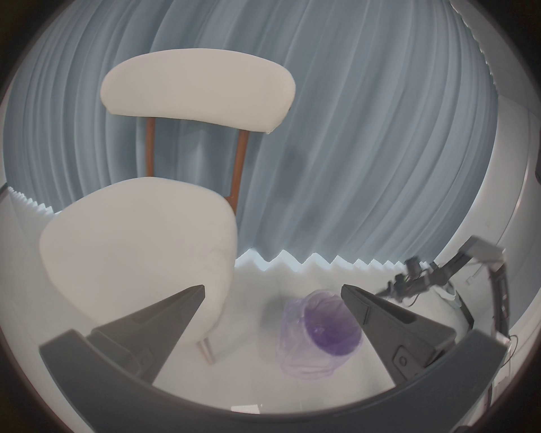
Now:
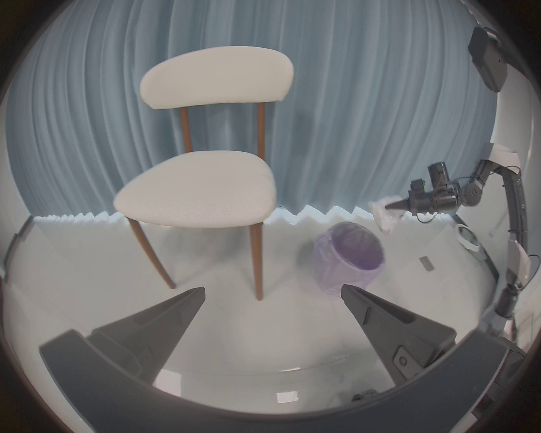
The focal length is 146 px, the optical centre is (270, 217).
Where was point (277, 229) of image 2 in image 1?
[244, 276]
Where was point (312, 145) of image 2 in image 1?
[299, 190]
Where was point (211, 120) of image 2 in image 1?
[184, 138]
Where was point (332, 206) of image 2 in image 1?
[311, 254]
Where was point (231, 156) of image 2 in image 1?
[188, 197]
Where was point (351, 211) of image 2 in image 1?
[330, 261]
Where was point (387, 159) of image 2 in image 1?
[377, 213]
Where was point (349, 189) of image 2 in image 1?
[332, 240]
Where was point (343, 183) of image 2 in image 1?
[326, 234]
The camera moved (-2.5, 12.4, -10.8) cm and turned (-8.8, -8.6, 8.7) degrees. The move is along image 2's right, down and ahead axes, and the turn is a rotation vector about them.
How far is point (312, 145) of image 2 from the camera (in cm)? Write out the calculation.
In image 1: (299, 190)
Lens distortion: too large to triangulate
Depth: about 62.8 cm
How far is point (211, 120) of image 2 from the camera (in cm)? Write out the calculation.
In image 1: (184, 138)
Lens distortion: too large to triangulate
Depth: about 53.4 cm
